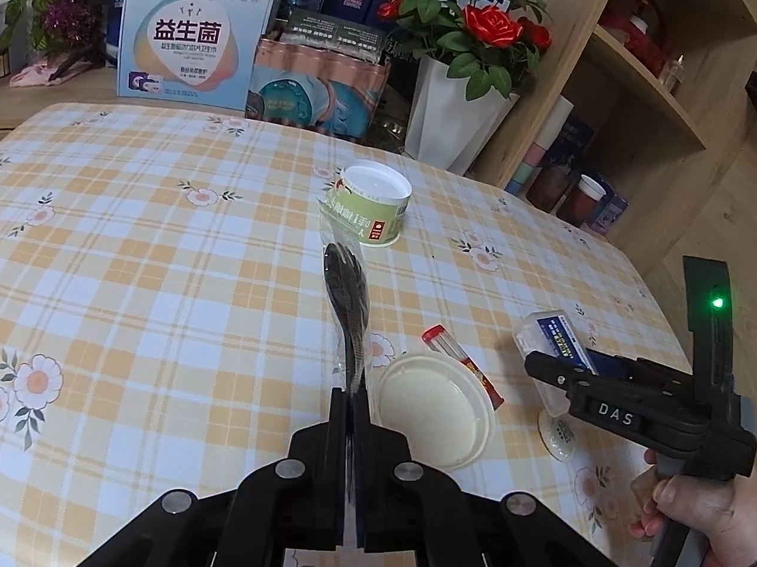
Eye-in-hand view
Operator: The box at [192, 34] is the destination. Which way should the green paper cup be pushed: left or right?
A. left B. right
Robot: A.
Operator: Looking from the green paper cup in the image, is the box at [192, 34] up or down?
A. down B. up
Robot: B.
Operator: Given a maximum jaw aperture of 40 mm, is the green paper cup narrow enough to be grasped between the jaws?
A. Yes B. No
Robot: B.
